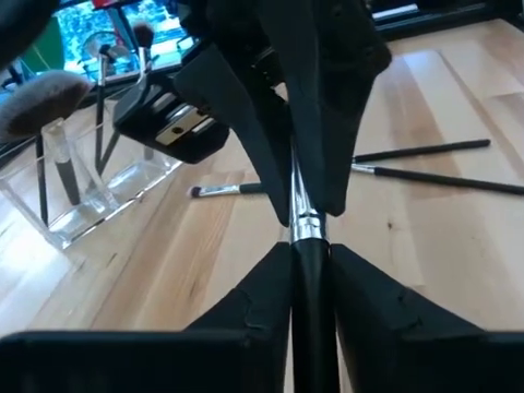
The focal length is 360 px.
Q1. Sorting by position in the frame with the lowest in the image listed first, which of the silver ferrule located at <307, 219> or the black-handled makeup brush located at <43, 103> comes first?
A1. The silver ferrule.

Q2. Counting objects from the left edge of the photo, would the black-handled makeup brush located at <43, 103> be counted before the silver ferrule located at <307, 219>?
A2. Yes.

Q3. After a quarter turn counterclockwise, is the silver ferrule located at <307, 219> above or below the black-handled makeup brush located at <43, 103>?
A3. Above.

